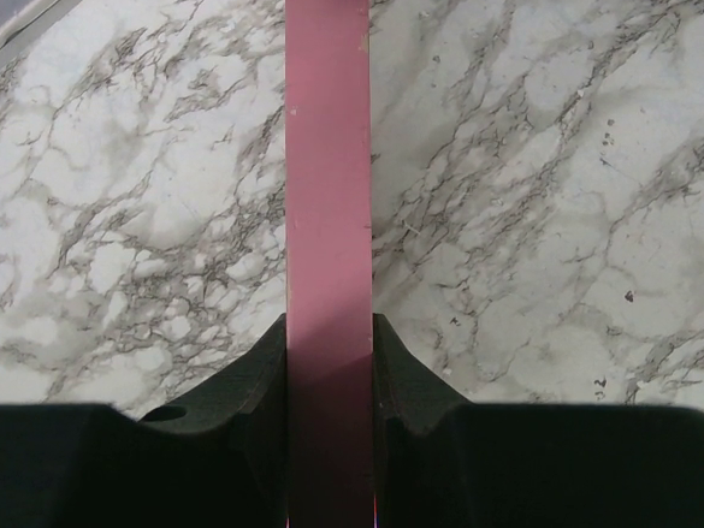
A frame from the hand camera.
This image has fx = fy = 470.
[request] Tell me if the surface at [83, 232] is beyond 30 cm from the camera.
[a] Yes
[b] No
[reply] [a]
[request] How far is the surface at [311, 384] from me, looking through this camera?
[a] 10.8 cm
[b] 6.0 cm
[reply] [a]
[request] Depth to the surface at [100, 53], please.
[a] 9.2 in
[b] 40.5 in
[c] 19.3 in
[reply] [c]
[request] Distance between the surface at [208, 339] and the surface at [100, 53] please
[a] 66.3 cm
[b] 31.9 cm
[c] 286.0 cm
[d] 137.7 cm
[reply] [b]
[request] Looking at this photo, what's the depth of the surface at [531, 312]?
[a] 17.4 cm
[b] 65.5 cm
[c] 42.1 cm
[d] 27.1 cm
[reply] [c]
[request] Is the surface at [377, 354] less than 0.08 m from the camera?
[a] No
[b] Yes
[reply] [a]
